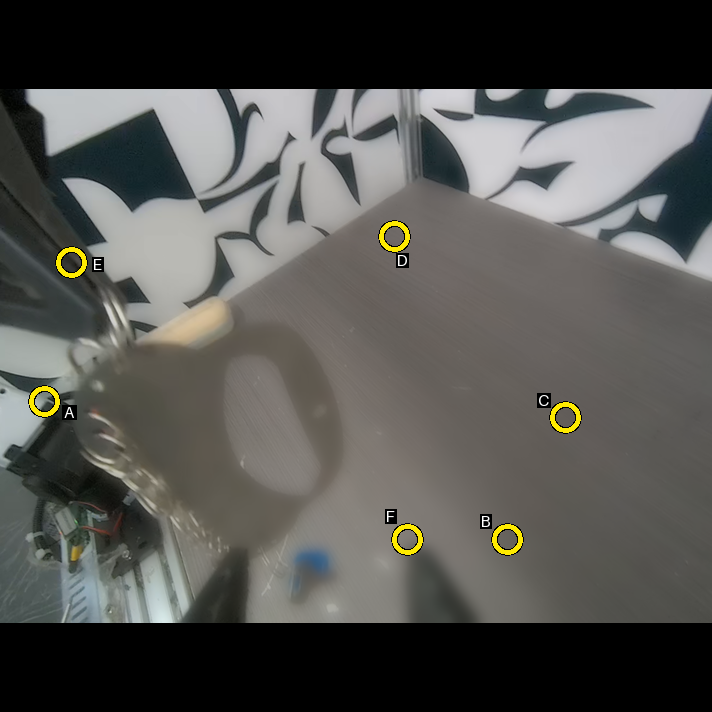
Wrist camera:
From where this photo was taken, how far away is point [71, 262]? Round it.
About 4 in

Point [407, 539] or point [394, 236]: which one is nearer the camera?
Point [407, 539]

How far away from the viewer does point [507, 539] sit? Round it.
About 14 in

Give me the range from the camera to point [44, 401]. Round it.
About 14 in

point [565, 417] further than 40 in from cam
No

